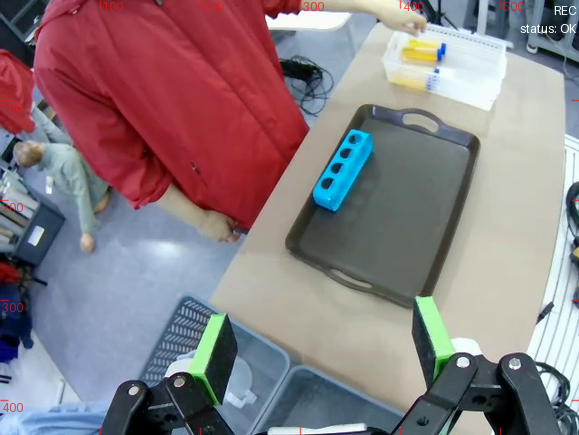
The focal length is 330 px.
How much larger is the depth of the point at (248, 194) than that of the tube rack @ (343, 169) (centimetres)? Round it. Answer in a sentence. The point at (248, 194) is farther from the camera than the tube rack @ (343, 169) by 16 centimetres.
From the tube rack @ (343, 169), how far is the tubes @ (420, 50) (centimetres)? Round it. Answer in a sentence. Taking depth into account, the tube rack @ (343, 169) and the tubes @ (420, 50) are 44 centimetres apart.
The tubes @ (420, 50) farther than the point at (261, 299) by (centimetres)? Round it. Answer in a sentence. In this image, the tubes @ (420, 50) are behind the point at (261, 299) by roughly 12 centimetres.
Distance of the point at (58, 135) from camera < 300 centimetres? yes
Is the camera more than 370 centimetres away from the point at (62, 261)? no
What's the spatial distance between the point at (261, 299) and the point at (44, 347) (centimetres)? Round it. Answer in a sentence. The segment joining the point at (261, 299) and the point at (44, 347) has a length of 235 centimetres.
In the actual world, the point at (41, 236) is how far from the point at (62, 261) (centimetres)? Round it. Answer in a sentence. Taking depth into account, the point at (41, 236) and the point at (62, 261) are 31 centimetres apart.
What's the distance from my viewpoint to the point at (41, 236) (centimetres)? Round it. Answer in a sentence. Along the camera's viewing axis, the point at (41, 236) is 213 centimetres out.
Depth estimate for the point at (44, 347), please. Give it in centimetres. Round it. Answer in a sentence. The camera depth at the point at (44, 347) is 186 centimetres.
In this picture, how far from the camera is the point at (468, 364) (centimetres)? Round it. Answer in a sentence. The z-distance from the camera to the point at (468, 364) is 8 centimetres.
